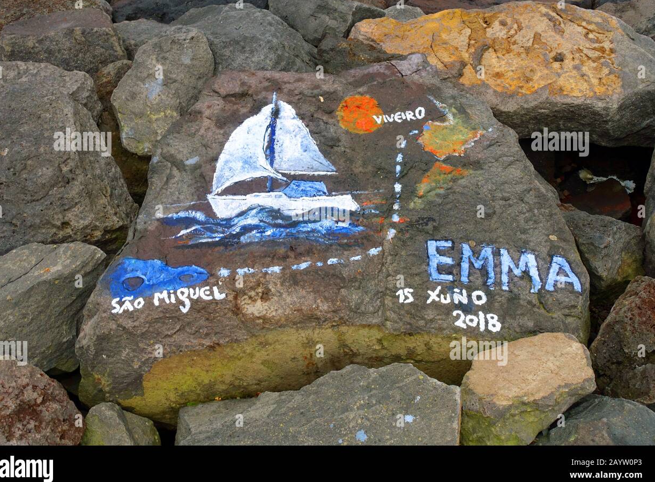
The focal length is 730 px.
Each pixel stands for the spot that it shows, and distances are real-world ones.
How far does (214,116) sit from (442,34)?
179cm

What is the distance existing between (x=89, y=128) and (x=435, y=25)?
7.94 ft

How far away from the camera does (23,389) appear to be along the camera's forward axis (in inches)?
115

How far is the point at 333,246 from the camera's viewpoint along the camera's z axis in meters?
3.44

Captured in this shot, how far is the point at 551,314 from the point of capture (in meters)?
3.30

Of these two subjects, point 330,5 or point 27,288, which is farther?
point 330,5

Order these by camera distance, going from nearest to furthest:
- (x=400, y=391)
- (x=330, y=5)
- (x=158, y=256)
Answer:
(x=400, y=391)
(x=158, y=256)
(x=330, y=5)

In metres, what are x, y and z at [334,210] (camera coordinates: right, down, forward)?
(0.03, -0.15, 3.61)

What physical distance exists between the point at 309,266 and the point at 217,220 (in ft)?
1.87

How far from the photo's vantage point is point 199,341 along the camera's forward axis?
10.7ft

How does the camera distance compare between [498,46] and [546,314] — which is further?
[498,46]

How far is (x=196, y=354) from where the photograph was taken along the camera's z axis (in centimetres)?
329

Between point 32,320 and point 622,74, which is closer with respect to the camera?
point 32,320

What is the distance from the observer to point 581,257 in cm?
381

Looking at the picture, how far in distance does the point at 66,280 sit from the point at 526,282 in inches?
85.6

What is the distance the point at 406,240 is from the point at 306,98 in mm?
1148

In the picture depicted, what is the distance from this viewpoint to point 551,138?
474 centimetres

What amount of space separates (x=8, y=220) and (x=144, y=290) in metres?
1.08

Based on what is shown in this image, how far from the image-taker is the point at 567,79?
178 inches

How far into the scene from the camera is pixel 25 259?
141 inches

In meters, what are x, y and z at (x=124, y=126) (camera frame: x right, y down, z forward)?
(-1.24, -0.70, 4.41)

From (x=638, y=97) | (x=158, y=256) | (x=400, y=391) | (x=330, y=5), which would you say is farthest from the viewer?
(x=330, y=5)

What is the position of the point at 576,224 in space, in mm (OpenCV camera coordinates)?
(1344, -87, 3933)
